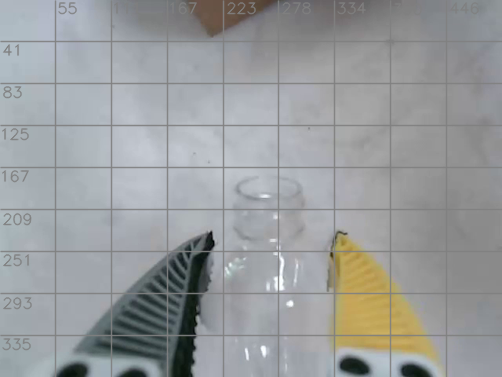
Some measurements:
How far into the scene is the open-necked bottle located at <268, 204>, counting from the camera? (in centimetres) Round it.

Somewhere near 15 cm.

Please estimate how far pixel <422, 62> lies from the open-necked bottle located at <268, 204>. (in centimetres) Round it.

I get 9 cm.

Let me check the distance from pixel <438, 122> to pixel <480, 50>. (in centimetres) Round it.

That's roughly 3 cm.

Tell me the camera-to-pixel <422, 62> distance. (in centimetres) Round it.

It's about 15 cm away.

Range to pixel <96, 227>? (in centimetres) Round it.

Roughly 17 cm.

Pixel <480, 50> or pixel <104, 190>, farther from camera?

Pixel <104, 190> is further away.

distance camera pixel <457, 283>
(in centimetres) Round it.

I'd estimate 15 cm.

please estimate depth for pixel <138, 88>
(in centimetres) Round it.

16 cm.

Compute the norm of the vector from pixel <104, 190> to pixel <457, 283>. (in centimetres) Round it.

approx 16 cm

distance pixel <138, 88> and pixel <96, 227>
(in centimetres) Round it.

It comes to 7 cm.

